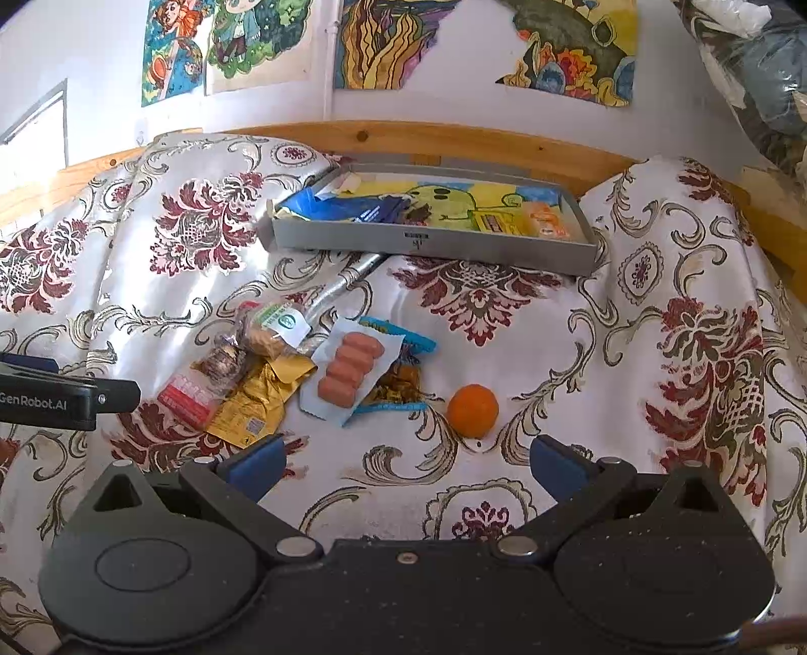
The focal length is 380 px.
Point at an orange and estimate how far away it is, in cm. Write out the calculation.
Location: (472, 412)
Opposite edges: (456, 431), (490, 390)
Apparent size = √((490 - 456)² + (431 - 390)²) = 53 px
Physical size ≈ 3.7 cm
Distance from the camera = focal length × physical size / apparent size = 380 × 3.7 / 53 = 26.5 cm
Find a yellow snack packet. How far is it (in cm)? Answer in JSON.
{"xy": [253, 412], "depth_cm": 26.1}
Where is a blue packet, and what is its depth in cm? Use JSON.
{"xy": [396, 390], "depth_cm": 30.3}
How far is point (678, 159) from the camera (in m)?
0.360
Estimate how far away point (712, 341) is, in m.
0.213
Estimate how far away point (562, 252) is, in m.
0.335
